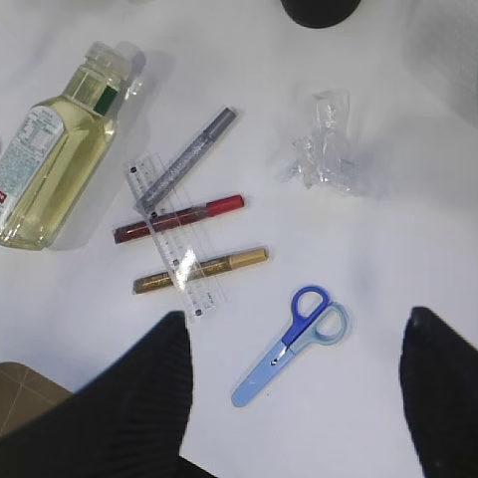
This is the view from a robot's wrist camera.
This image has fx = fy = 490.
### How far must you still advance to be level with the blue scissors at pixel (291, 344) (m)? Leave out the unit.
0.236

